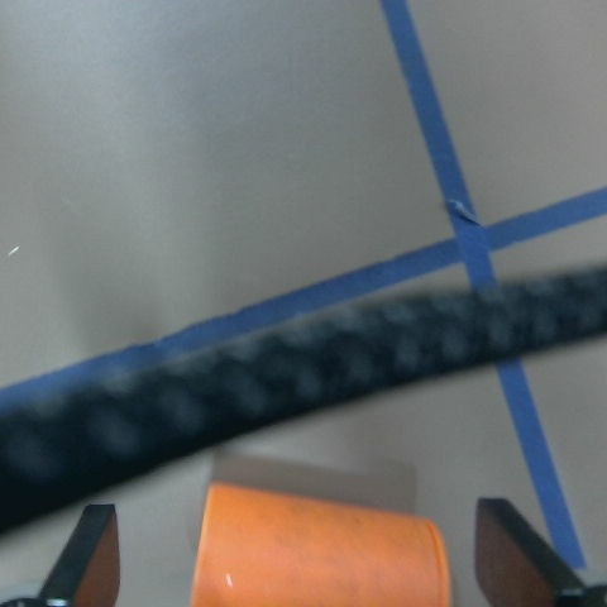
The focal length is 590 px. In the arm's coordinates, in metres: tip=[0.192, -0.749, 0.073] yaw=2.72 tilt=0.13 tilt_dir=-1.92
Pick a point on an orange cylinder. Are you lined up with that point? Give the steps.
Orange cylinder: at (319, 550)
Going straight down, the gripper lands at: (281, 455)
Error right in the picture ~ 0.010 m
Error up in the picture ~ -0.021 m
Picture right, in the arm's axes = (cos(yaw), sin(yaw)) = (cos(2.72), sin(2.72)) = (-0.912, 0.409)
Picture up, in the arm's axes = (-sin(yaw), cos(yaw)) = (-0.409, -0.912)
Move = error right * picture right + error up * picture up = 0.010 * (-0.912, 0.409) + (-0.021) * (-0.409, -0.912) = (-0.001, 0.023) m
Goal = tip + move = (0.192, -0.749) + (-0.001, 0.023) = (0.191, -0.726) m
Distance to move = sqrt((-0.001)**2 + 0.023**2) = 0.023 m
Lined up (within 0.02 m)? 0.023 >= 0.02, so no
